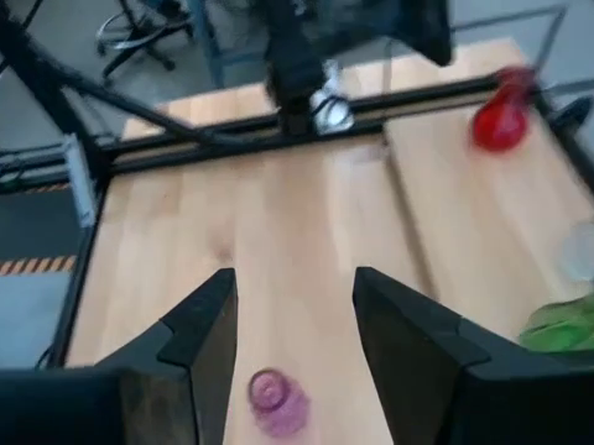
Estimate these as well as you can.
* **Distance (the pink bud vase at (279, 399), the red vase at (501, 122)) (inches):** 17
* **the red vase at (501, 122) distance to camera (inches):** 20
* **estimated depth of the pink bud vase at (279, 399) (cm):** 35
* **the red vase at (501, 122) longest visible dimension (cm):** 11
